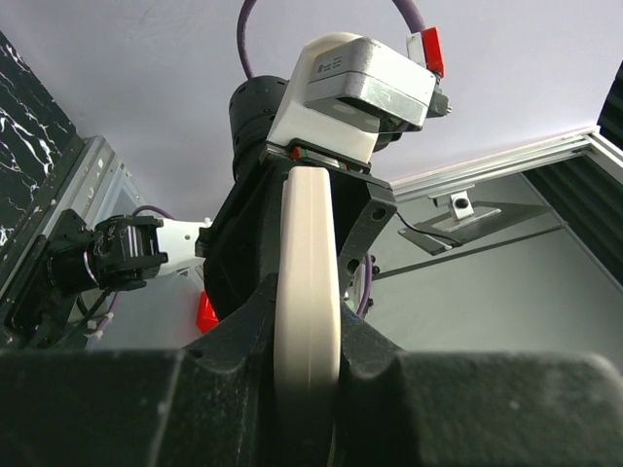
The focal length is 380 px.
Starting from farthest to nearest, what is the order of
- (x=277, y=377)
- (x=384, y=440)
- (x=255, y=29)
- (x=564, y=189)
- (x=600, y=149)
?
(x=564, y=189)
(x=600, y=149)
(x=255, y=29)
(x=277, y=377)
(x=384, y=440)

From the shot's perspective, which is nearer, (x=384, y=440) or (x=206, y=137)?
(x=384, y=440)

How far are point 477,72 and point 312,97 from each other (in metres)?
0.595

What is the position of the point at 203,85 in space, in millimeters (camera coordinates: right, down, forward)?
(-164, -247, 619)

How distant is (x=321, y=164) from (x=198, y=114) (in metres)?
0.538

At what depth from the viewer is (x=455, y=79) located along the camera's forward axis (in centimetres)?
65.4

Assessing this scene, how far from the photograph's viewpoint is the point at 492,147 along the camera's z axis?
0.778 m

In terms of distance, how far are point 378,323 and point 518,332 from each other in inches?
38.04

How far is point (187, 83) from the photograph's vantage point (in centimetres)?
61.3

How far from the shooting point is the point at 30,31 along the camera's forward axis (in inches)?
20.94

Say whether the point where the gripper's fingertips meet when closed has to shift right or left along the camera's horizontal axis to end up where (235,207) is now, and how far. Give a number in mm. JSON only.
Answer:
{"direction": "left", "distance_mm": 36}

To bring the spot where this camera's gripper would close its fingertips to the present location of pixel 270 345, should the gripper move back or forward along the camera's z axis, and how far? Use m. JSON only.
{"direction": "back", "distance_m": 0.065}

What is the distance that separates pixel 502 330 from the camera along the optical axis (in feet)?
8.714

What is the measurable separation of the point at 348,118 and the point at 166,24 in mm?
492

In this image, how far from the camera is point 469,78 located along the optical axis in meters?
0.656

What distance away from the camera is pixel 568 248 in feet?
9.630

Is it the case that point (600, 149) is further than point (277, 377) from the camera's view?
Yes

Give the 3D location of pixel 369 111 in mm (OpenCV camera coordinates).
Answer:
(28, -54, 163)

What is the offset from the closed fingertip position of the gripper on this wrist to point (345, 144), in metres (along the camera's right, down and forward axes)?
(0.023, -0.066, 0.050)

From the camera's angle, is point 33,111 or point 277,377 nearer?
point 277,377

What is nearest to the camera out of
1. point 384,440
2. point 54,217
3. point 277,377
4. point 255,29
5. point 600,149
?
point 384,440

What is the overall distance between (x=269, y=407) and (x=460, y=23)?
0.667m

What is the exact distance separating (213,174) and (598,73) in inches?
28.83

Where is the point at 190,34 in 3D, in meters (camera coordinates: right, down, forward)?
(-0.168, -0.299, 0.558)

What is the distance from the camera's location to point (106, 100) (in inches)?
24.47

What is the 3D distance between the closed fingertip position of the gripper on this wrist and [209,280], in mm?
93

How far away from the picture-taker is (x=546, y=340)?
256.4 cm
